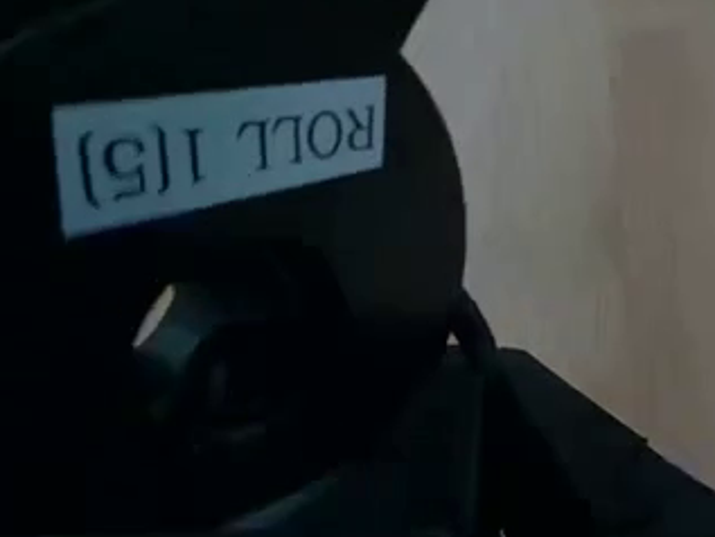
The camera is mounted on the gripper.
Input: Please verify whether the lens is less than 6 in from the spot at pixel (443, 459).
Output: yes
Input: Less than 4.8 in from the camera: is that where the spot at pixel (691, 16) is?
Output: no
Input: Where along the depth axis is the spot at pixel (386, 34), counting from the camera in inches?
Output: 3.4 in
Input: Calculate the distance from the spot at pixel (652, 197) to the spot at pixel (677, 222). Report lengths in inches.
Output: 0.5 in
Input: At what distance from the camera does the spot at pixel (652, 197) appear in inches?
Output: 8.7 in
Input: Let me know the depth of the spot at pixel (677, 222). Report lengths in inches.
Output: 8.3 in
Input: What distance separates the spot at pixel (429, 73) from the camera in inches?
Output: 11.4 in
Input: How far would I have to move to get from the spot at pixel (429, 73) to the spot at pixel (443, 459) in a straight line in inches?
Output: 9.4 in
